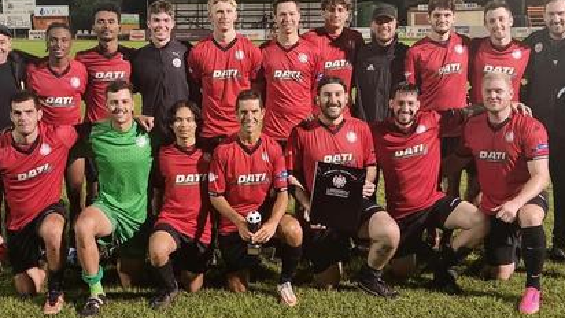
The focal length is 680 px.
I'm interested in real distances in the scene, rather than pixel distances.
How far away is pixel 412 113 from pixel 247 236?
144 centimetres

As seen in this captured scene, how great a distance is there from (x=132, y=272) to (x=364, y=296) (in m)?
1.62

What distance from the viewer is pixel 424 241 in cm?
512

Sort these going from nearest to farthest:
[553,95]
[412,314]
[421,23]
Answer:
[412,314]
[553,95]
[421,23]

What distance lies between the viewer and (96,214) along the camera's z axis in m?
4.48

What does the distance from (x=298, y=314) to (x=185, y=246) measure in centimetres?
89

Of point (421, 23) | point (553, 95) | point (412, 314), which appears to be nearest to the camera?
point (412, 314)

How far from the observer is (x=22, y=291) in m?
4.62

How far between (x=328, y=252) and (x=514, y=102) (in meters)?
1.90

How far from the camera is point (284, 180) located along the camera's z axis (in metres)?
4.65

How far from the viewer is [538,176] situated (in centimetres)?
460

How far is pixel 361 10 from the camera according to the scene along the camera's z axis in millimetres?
39276

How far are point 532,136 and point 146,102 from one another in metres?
2.91

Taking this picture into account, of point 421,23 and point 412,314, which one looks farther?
point 421,23

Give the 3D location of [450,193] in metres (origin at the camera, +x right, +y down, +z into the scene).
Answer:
(1.43, 0.29, 5.86)

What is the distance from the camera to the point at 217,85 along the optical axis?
5.38 meters

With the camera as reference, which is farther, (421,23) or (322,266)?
(421,23)

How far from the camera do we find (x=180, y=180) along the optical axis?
4.63m

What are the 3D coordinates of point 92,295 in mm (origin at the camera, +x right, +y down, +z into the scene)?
(-1226, 879, 4395)

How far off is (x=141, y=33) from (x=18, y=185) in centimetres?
3170

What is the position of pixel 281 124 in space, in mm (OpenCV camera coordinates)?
(-6, -282, 5461)

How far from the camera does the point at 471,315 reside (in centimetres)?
429
